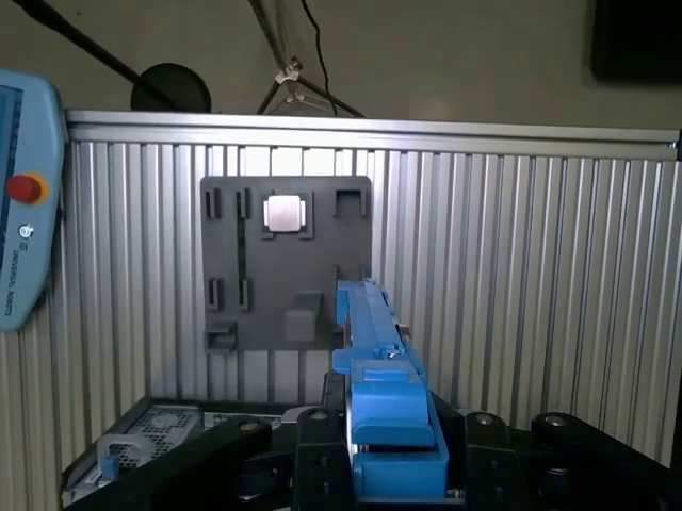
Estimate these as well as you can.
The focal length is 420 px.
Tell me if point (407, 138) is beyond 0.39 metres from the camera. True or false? true
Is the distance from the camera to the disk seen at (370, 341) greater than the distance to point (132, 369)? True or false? false
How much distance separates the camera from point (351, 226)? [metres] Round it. Around 0.51 metres.
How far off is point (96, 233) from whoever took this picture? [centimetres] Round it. Around 52 centimetres.
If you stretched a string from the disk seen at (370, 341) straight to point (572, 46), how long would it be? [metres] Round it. About 1.52 metres apart.
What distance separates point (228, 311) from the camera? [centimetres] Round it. 52 centimetres or so.
